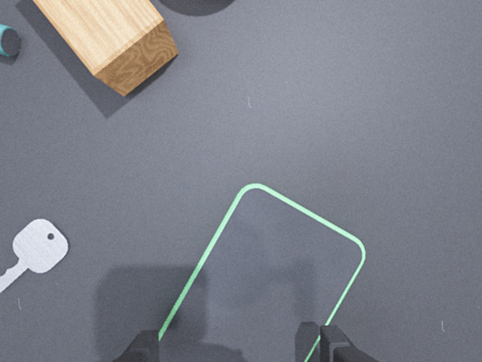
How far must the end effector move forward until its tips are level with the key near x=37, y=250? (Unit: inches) Roughly 1.0 in.
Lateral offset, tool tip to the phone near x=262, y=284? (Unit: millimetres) Roughly 12 mm right.
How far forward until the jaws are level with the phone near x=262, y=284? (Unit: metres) 0.021 m.
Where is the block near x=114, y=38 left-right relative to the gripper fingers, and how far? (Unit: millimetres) That's 52 mm left.
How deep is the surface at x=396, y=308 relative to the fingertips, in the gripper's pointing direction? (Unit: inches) It's 1.2 in.
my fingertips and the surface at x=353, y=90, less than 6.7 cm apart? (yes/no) no
